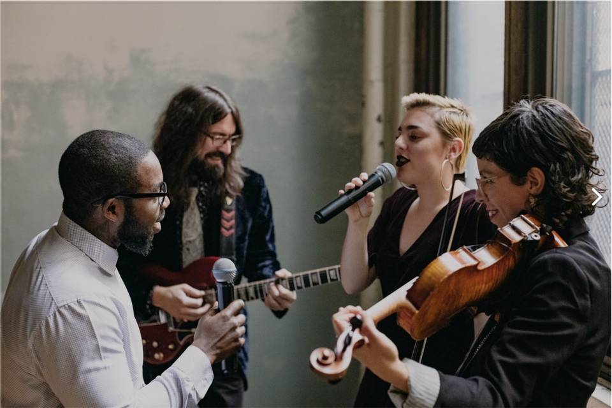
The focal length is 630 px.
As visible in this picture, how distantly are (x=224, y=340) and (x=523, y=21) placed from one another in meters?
1.57

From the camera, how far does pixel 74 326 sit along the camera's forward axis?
4.49 ft

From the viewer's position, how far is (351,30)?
3.49 m

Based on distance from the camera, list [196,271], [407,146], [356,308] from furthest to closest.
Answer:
[196,271]
[407,146]
[356,308]

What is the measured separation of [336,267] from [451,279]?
122 cm

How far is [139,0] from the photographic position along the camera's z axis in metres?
3.29

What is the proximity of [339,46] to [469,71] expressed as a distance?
0.85 m

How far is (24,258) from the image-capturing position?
157 centimetres

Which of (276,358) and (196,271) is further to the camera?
(276,358)

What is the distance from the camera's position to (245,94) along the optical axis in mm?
3422

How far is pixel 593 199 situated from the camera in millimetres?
1401

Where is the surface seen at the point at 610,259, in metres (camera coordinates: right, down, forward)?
(0.99, 0.18, 2.05)

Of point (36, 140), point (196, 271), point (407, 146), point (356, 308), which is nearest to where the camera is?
point (356, 308)

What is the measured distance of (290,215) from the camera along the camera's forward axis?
3.52 metres

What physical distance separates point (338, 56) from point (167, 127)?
47.5 inches

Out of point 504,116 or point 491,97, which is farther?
point 491,97

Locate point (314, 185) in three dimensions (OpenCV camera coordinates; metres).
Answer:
(0.05, -0.11, 3.54)

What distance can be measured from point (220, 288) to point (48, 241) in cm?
47

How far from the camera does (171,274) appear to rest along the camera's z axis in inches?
101

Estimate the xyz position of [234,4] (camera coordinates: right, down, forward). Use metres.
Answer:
(-0.38, -1.07, 3.38)

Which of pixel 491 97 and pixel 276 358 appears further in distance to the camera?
pixel 276 358

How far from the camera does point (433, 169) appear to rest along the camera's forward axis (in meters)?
2.00

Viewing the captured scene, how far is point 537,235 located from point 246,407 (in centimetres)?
257
